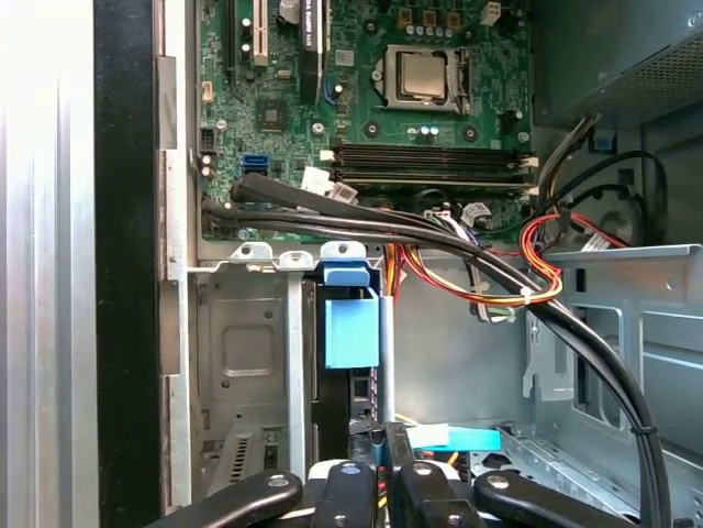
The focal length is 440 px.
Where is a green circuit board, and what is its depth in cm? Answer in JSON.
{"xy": [240, 98], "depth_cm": 29.6}
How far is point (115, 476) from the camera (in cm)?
13.6
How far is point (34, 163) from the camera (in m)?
0.292
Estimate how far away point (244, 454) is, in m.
0.264
